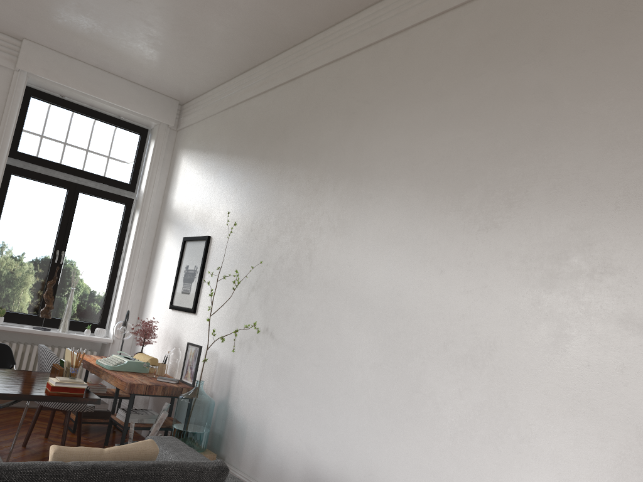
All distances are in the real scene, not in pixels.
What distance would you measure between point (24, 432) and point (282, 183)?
3456 millimetres

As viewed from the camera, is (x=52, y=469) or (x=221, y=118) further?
(x=221, y=118)

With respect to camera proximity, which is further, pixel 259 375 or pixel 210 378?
pixel 210 378

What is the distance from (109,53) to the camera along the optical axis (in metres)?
6.06

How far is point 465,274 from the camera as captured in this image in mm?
3122

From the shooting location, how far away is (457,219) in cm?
325

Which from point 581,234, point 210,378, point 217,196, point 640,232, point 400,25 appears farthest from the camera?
point 217,196

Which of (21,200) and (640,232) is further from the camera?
(21,200)

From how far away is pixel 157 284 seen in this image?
262 inches

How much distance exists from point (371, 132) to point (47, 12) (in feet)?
11.8

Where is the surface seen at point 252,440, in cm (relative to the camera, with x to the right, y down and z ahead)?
(-55, 148, 441)

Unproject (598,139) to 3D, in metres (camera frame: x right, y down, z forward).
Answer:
(1.33, -0.55, 2.68)

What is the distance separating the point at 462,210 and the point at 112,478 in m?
2.25

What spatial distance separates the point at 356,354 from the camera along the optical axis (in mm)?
3676

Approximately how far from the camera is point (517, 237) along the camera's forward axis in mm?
2909

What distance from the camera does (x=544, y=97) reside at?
297 centimetres

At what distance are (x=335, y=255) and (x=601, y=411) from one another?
6.98ft

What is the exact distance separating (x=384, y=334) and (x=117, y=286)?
15.2 feet

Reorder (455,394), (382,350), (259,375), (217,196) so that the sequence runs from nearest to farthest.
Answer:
(455,394)
(382,350)
(259,375)
(217,196)

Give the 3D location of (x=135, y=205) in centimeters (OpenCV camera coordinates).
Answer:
(-239, -61, 716)

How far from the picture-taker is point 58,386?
3655mm

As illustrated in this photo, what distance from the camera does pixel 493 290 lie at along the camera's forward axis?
2.96 m

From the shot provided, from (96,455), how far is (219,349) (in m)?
2.79
